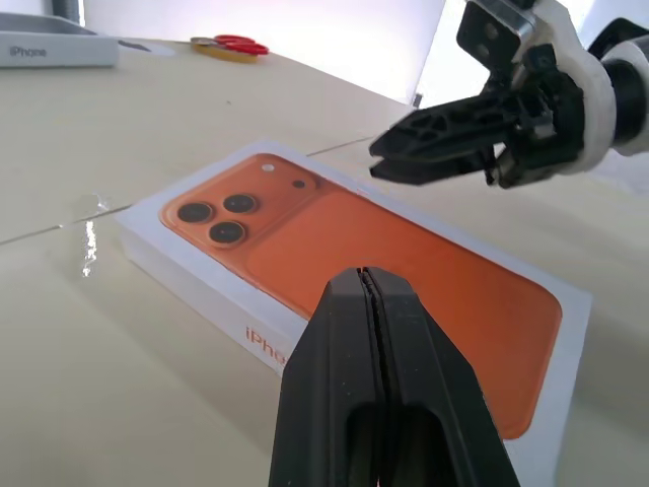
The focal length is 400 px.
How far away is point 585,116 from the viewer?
18.0 centimetres

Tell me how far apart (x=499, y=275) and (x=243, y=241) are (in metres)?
0.115

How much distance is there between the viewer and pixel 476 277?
0.583 feet

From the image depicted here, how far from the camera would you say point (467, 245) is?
0.610 feet

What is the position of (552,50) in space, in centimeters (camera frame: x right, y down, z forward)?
(10.5, -9.1, 18.3)

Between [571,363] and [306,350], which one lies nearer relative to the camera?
[306,350]

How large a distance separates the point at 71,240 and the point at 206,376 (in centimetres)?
10.5

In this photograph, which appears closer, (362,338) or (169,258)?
(362,338)

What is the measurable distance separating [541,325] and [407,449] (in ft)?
0.419

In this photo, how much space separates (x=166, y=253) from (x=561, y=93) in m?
0.188

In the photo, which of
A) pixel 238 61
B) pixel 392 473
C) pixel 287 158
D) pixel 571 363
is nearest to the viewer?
pixel 392 473

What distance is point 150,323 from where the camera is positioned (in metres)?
0.165

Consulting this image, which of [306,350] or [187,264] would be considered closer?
[306,350]

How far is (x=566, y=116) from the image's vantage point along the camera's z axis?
180 millimetres

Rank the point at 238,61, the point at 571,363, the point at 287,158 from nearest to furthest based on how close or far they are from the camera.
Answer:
the point at 571,363
the point at 287,158
the point at 238,61

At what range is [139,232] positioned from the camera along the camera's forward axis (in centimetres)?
17.3

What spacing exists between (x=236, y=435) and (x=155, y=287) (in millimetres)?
80

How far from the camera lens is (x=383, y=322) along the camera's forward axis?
0.231 feet

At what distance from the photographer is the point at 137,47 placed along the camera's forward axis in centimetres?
56.9

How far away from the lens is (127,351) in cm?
15.1

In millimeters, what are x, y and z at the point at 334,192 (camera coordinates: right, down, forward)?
(5, -28, 207)

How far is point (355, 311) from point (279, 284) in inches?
3.45

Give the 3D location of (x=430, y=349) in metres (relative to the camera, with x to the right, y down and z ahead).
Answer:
(0.017, 0.017, 0.066)
